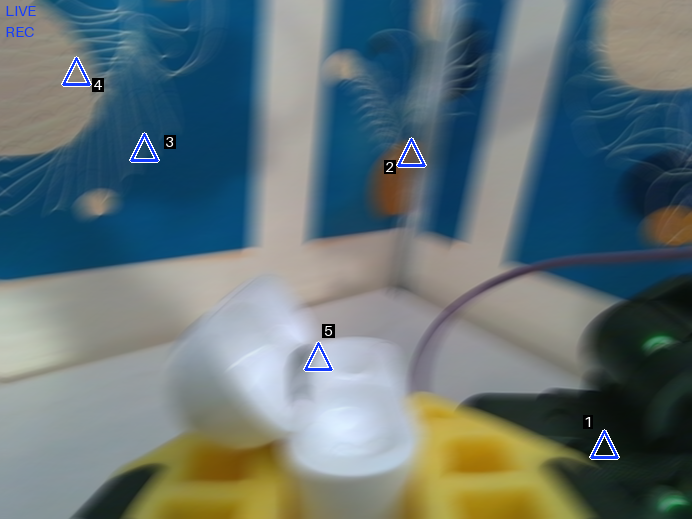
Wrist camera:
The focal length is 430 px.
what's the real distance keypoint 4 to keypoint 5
approx 552 millimeters
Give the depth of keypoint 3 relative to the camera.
Maybe 557 millimeters.
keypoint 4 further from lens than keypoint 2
No.
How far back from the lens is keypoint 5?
It's about 90 millimeters away.
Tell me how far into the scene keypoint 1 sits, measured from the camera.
Roughly 211 millimeters from the viewpoint.
